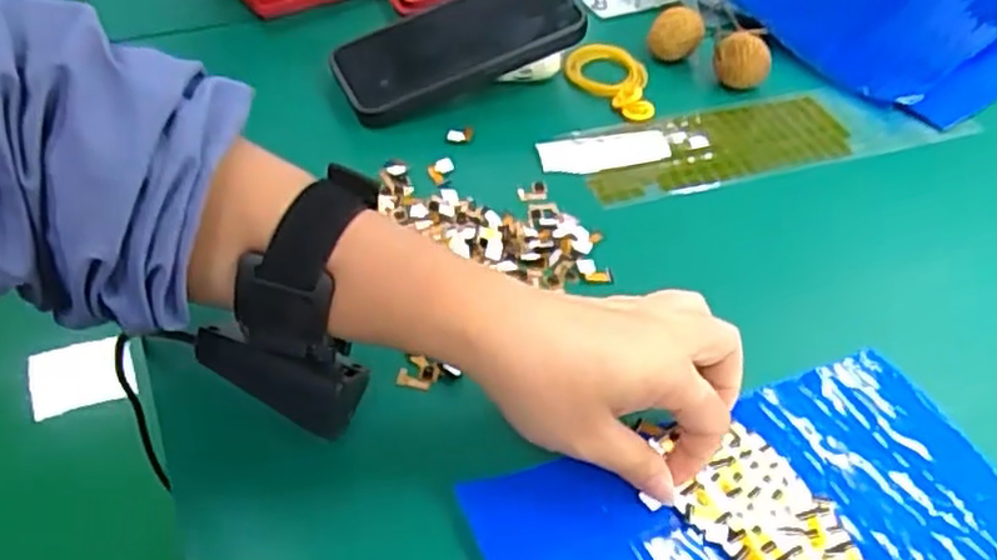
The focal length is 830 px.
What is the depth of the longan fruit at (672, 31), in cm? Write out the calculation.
Endpoints: (676, 5), (676, 64)
Actual span: about 4.1 cm
Span in the image = 64 - 5 = 59 px
Distance = focal length * actual span / span in the image = 830 * 4.1 / 59 = 57.7 cm
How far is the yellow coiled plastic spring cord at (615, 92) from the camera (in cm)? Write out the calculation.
Endpoints: (565, 56), (654, 115)
Actual span: about 7.2 cm
Span in the image = sqrt((654 - 565)^2 + (115 - 56)^2) = 107 px
Distance = focal length * actual span / span in the image = 830 * 7.2 / 107 = 55.9 cm
